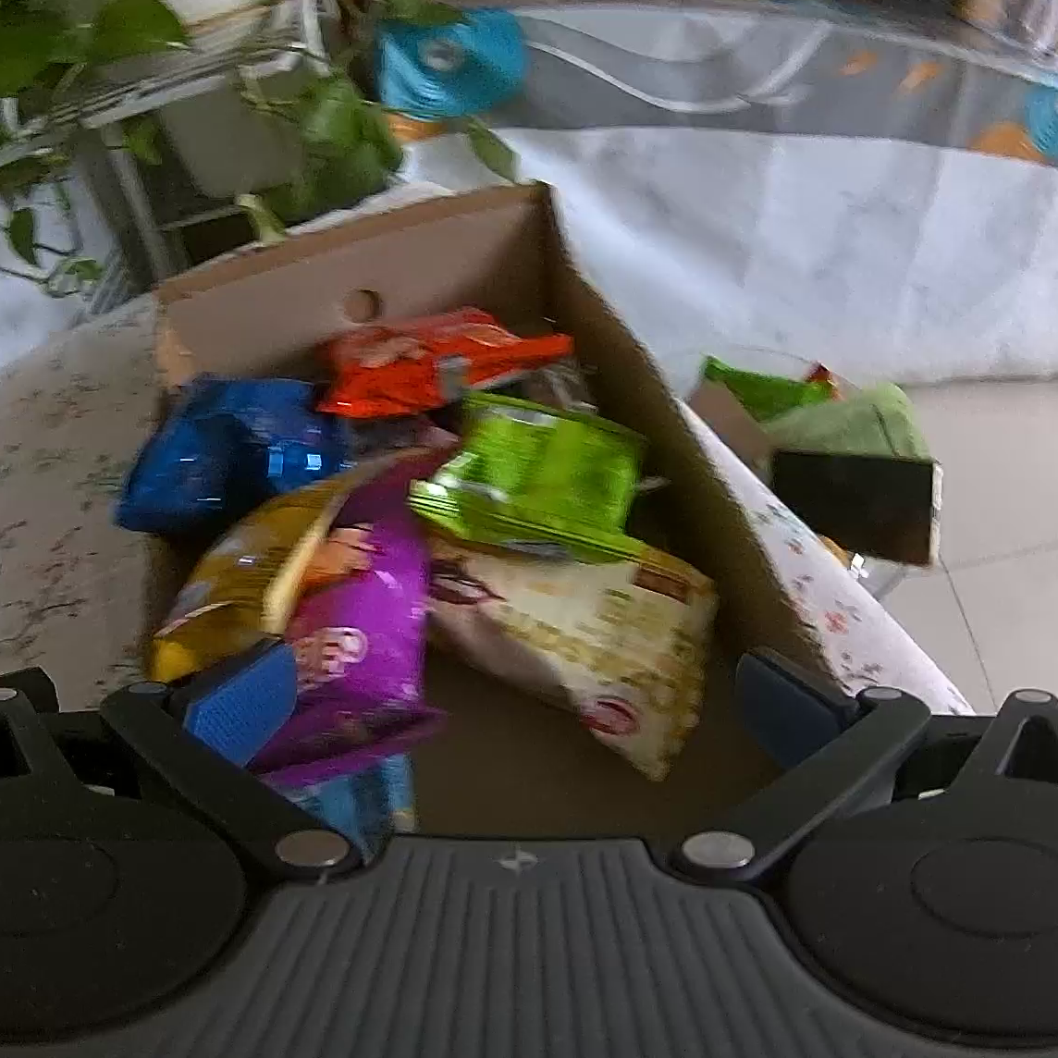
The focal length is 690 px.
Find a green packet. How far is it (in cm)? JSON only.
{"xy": [537, 477], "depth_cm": 21.9}
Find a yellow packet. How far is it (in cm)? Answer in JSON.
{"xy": [241, 588], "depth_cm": 17.5}
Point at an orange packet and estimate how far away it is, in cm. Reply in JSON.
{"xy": [426, 362], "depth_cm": 25.0}
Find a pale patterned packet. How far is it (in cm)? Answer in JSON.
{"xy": [584, 644], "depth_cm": 20.2}
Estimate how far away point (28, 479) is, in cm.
33.6
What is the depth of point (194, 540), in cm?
23.1
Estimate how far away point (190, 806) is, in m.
0.062
